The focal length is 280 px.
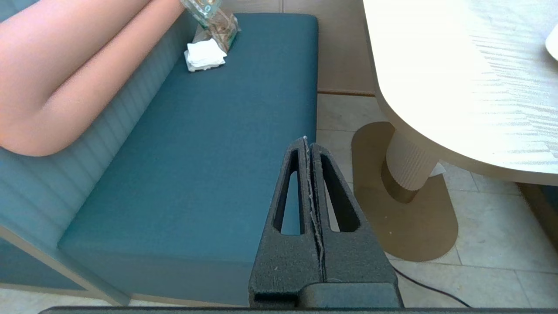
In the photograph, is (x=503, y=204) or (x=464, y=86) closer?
(x=464, y=86)

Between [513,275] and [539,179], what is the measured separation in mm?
939

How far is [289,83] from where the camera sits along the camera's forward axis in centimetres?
97.1

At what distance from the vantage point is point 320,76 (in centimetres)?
168.4

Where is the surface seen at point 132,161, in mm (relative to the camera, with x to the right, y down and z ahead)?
(-392, 6, 748)

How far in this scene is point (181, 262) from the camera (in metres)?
0.605

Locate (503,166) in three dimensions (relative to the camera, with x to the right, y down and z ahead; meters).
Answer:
(0.258, 0.009, 0.327)

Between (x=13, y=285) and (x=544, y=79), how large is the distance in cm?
142.4

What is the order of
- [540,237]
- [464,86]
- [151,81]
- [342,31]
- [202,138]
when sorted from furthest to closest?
[342,31] → [540,237] → [151,81] → [202,138] → [464,86]

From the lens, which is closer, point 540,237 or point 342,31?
point 540,237

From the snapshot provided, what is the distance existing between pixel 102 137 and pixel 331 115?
1.150m

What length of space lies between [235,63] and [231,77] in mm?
96

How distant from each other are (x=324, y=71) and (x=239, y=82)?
0.830m

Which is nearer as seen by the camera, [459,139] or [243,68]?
[459,139]

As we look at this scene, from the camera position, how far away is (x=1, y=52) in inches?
17.78

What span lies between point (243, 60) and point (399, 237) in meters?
0.894

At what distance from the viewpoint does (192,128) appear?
826 mm

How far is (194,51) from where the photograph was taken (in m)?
1.031

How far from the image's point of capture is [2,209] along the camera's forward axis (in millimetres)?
511

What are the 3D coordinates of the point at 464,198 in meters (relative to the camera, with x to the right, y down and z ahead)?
(0.789, 0.168, 1.212)

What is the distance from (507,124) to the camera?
375 mm

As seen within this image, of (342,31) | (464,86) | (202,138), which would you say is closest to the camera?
(464,86)

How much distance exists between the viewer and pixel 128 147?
2.568 feet
